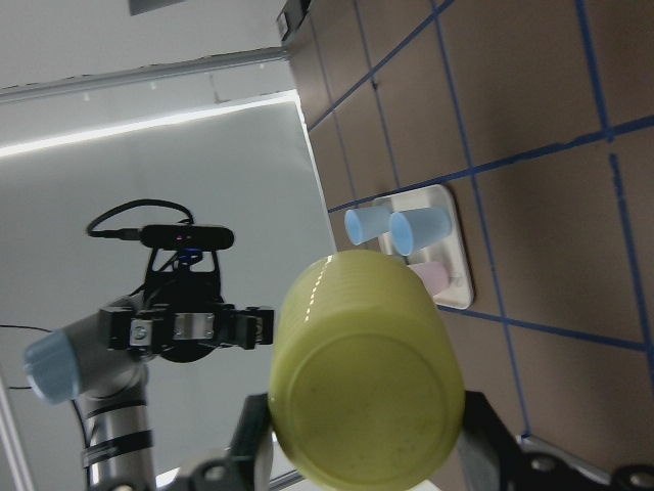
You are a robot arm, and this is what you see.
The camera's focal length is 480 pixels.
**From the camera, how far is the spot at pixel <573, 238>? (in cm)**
Approximately 52.5 cm.

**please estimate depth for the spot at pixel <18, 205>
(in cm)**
It's 125.2 cm away.

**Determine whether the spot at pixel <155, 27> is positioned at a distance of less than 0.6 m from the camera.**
No.

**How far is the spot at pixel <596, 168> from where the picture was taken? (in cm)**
The depth is 48.1 cm.

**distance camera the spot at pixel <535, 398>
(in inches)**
That's 25.1 in.

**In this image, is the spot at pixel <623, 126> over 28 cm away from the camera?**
Yes.

